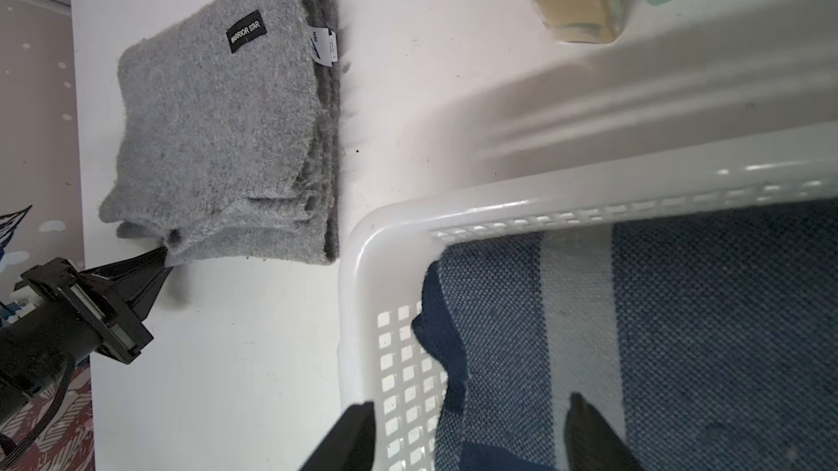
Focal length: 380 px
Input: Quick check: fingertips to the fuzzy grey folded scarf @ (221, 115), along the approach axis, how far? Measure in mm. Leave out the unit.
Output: 280
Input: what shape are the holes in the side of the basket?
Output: small rounded squares
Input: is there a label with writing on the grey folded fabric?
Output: yes, there's a small black label with white lettering on it.
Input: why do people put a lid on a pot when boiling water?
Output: a lid traps the heat so the water boils faster.
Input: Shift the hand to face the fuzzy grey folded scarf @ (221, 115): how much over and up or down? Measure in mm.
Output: 224 left, 1 up
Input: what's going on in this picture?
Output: a robot gripper is touching a folded grey fabric item on a white table, next to a white plastic basket with a dark blue and grey cloth in it.
